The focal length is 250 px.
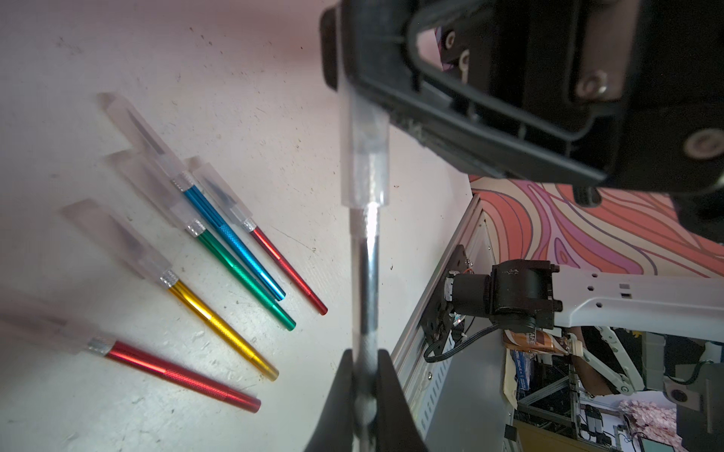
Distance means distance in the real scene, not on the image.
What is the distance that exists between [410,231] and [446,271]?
0.388 ft

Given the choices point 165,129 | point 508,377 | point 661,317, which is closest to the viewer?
point 165,129

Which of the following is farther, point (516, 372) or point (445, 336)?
point (516, 372)

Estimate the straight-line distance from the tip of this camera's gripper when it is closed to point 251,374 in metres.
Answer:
0.116

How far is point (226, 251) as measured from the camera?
0.160 m

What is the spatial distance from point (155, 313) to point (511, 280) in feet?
1.229

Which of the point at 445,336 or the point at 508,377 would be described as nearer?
the point at 445,336

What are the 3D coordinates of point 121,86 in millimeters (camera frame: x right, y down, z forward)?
(-125, -66, 131)

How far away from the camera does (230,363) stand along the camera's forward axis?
161 millimetres

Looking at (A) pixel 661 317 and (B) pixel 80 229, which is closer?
(B) pixel 80 229

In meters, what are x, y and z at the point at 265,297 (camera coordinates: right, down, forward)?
(-0.068, 0.049, 0.177)

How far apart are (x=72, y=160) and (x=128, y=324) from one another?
0.077 metres

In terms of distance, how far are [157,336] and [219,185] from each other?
85mm

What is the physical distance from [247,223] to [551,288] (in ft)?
1.170

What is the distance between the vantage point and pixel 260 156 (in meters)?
0.188

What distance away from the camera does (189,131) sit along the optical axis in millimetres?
153

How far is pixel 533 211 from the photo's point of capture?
581 millimetres

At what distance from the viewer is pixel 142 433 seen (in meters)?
0.127

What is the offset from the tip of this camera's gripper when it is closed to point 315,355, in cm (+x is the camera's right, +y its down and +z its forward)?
(-4.0, 5.4, 11.6)

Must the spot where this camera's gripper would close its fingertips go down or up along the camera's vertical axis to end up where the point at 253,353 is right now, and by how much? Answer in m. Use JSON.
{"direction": "down", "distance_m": 0.031}

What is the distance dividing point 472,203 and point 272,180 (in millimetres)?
502

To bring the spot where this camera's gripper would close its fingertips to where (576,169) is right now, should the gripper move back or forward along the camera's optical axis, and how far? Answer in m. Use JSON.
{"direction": "back", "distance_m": 0.022}

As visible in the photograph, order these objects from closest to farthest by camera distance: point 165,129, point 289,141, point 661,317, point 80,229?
point 80,229, point 165,129, point 289,141, point 661,317

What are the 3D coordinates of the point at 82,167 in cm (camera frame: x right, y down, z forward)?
(-13.1, -2.4, 11.8)

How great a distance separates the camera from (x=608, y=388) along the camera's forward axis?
101.7 centimetres

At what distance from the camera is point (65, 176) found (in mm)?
114

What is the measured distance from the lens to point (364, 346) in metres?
0.076
